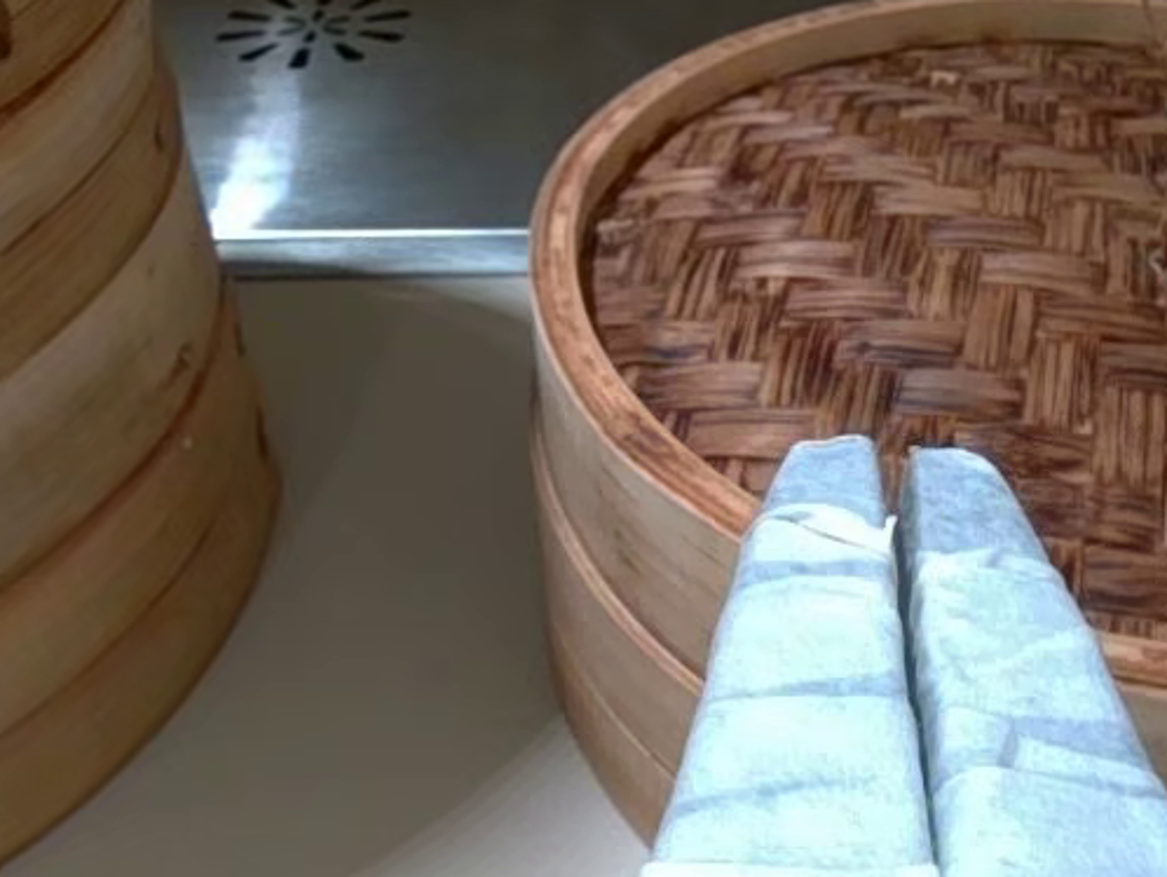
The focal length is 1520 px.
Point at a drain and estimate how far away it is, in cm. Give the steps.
Location: (289, 26)
Opposite edges: (216, 40), (412, 15)
Apparent size = sqrt((412 - 216)^2 + (40 - 15)^2) = 198 px
True size ≈ 7.6 cm
Depth = focal length * true size / apparent size = 1520 * 7.6 / 198 = 58.3 cm
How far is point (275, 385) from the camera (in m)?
0.456
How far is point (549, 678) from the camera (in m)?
0.379
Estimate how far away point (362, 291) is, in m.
0.484
